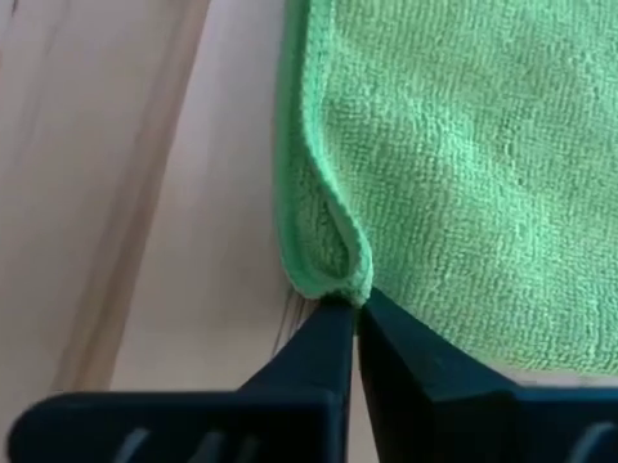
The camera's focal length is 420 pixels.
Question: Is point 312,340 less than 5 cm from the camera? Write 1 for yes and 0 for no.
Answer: 0

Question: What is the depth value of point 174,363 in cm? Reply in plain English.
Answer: 10.9 cm.

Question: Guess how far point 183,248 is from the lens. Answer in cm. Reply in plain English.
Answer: 11.0 cm.

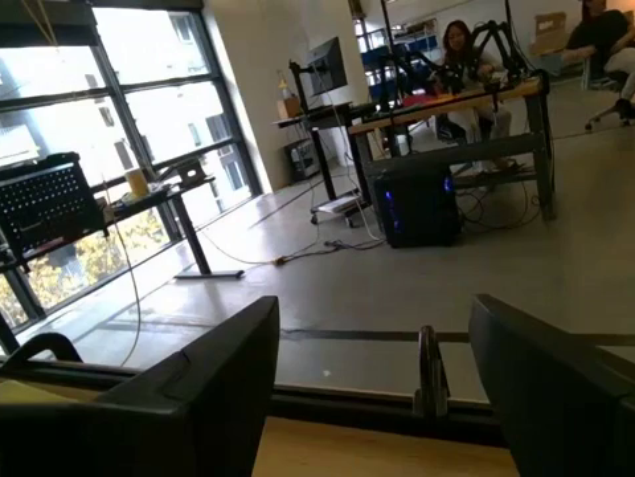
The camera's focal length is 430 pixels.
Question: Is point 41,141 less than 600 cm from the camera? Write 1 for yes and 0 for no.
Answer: 1

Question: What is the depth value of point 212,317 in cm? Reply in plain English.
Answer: 253.7 cm.

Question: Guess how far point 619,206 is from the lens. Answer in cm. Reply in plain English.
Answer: 229.9 cm.

